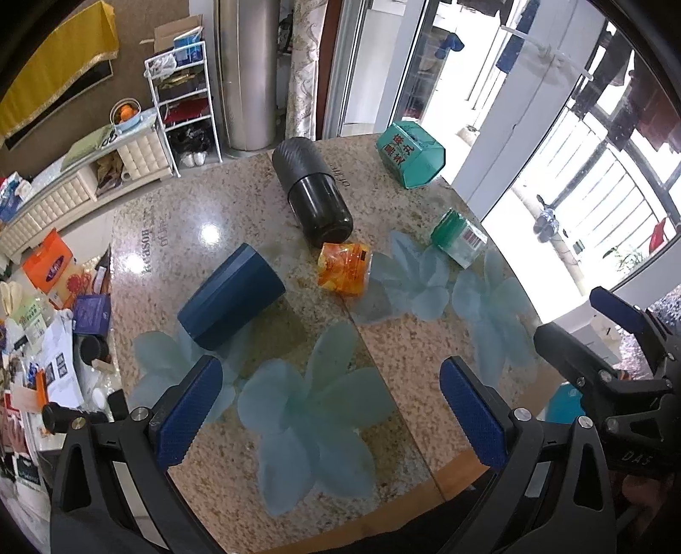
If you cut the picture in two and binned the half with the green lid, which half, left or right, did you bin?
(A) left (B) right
(B) right

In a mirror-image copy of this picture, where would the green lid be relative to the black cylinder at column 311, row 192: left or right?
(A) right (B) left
(B) left

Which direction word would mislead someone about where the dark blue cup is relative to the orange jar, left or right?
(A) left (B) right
(B) right

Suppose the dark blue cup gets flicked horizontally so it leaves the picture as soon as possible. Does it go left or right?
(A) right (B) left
(B) left

